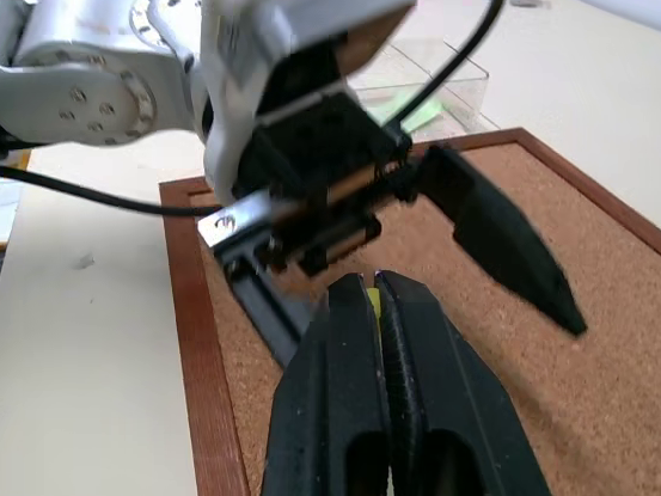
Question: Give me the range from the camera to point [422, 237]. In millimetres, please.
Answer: 276 millimetres

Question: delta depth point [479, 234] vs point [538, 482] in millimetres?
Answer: 108 millimetres

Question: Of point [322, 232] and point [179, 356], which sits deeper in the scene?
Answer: point [179, 356]

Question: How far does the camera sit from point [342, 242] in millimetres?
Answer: 180 millimetres

